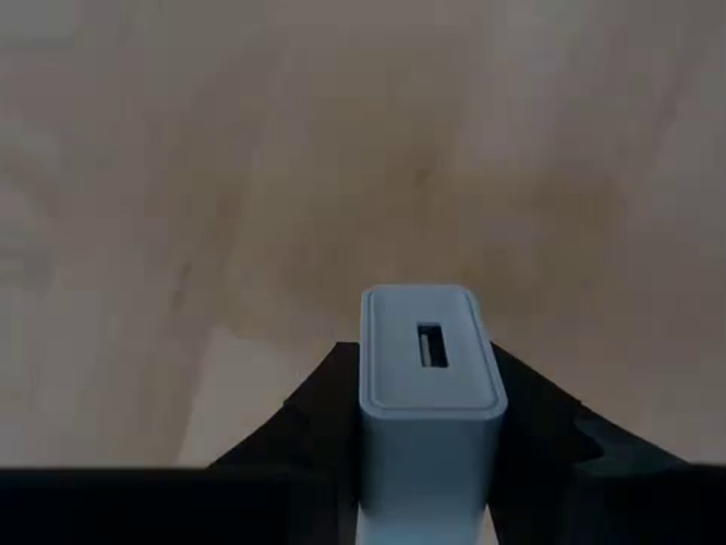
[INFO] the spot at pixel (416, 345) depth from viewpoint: 0.093m
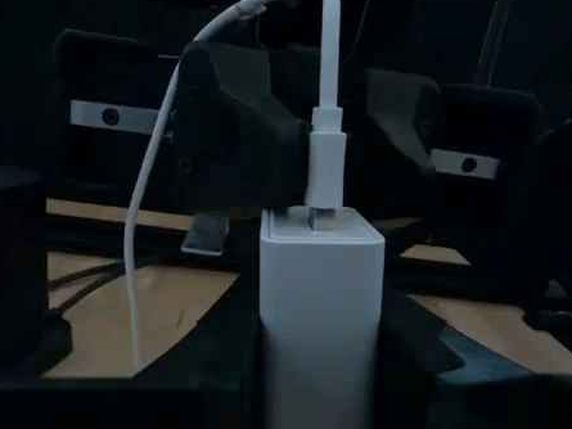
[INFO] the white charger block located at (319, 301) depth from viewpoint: 0.078m
